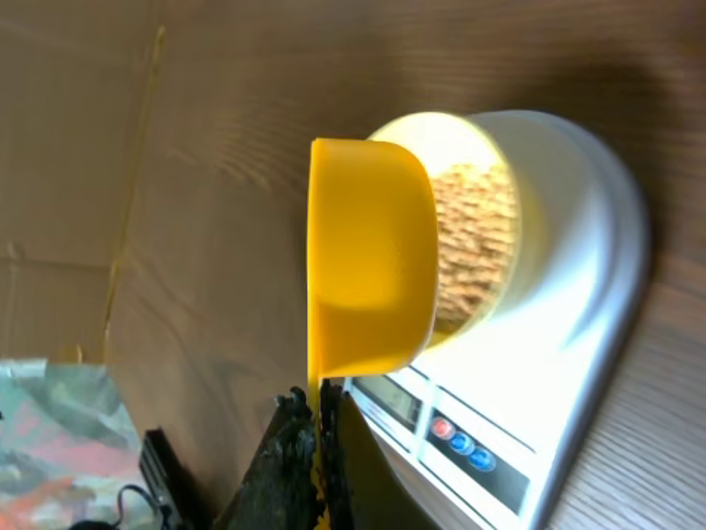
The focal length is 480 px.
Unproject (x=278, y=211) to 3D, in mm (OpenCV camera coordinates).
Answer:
(-77, -55, 485)

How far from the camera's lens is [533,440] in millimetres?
249

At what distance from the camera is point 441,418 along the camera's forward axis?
29.2 centimetres

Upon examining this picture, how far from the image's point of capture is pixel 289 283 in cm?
46.0

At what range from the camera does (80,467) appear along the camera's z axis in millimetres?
1007

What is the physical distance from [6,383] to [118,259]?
1.047 feet

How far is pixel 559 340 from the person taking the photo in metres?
0.231

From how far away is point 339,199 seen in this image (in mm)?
108

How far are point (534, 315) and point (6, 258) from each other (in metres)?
0.901

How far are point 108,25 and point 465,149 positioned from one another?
2.700 feet

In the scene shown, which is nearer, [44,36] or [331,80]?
[331,80]

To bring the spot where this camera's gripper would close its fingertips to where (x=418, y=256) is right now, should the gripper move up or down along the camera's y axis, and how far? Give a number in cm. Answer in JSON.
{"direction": "up", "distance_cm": 3.6}

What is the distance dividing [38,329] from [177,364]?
0.424m

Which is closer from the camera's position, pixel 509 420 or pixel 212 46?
pixel 509 420

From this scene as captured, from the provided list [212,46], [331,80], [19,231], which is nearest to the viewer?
[331,80]

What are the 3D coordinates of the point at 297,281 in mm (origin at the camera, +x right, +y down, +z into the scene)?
(-53, 16, 448)

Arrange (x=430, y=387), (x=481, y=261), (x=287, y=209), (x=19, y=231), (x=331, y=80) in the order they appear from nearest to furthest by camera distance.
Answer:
1. (x=481, y=261)
2. (x=430, y=387)
3. (x=331, y=80)
4. (x=287, y=209)
5. (x=19, y=231)

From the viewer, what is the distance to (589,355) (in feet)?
0.762

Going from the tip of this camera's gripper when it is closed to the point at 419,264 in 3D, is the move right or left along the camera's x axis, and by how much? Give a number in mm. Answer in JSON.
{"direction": "right", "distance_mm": 25}

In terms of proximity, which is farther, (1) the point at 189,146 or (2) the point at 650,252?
(1) the point at 189,146

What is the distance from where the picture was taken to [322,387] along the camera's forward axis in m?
0.092

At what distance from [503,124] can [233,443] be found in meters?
0.424

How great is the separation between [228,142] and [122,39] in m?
0.415

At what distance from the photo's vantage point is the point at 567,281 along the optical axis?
227mm

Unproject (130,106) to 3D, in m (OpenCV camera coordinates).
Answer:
(-0.415, -0.295, 0.846)

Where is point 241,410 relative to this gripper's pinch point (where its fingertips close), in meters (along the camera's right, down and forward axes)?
(-0.110, 0.121, 0.409)

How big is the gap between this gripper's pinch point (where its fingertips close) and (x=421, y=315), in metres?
0.037
